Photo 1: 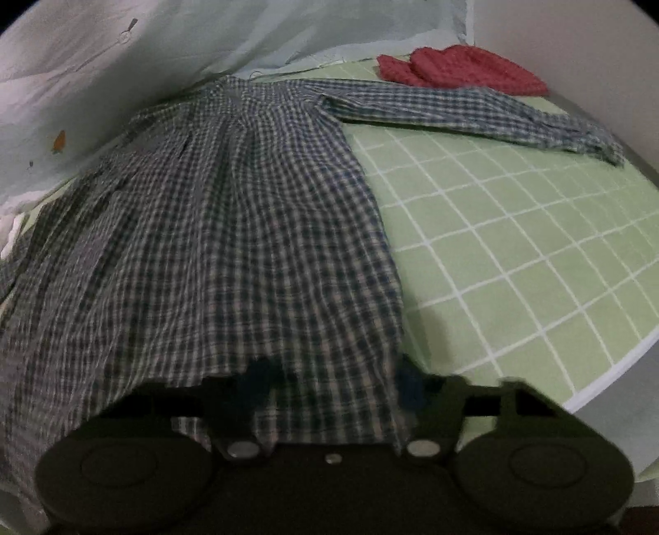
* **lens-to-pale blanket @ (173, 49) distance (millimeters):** 362
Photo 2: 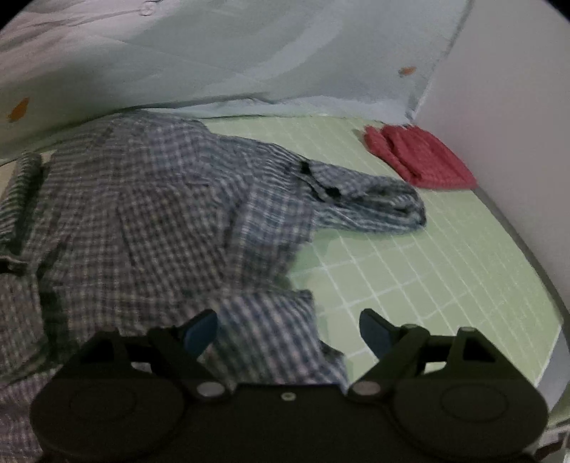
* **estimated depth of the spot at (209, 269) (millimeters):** 241
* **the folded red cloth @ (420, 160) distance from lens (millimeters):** 496
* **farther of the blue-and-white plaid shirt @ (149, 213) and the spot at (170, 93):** spot at (170, 93)
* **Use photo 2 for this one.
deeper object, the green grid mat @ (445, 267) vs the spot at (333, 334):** green grid mat @ (445, 267)
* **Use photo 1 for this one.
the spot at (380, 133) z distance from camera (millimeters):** 301
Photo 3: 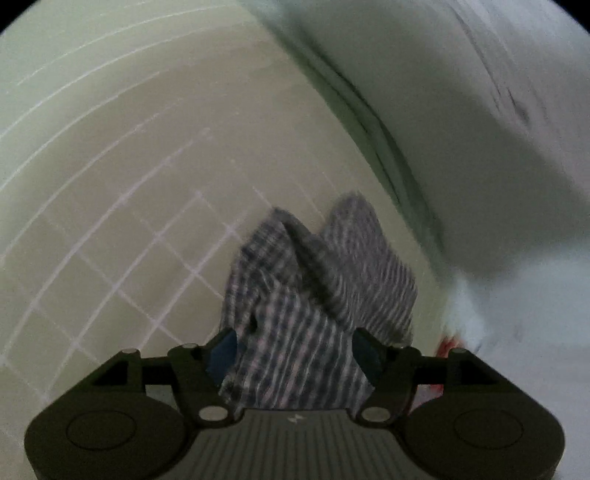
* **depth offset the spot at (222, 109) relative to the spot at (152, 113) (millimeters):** 42
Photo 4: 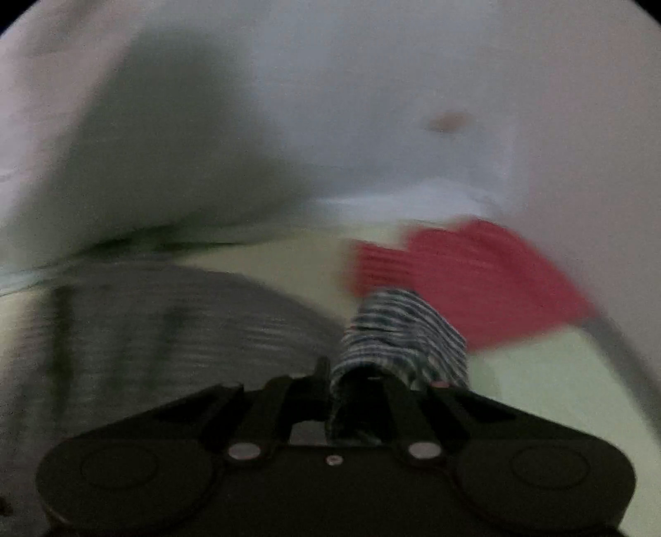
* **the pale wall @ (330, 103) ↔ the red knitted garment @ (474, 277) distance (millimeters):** 276
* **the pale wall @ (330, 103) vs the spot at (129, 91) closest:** spot at (129, 91)
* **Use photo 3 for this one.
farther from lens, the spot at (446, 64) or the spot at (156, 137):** spot at (446, 64)
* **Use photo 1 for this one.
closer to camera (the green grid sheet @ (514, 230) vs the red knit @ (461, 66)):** green grid sheet
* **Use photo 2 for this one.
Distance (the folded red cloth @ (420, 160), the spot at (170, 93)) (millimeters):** 506
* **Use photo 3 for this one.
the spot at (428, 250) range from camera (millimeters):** 454
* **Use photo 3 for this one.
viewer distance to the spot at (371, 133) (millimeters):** 331
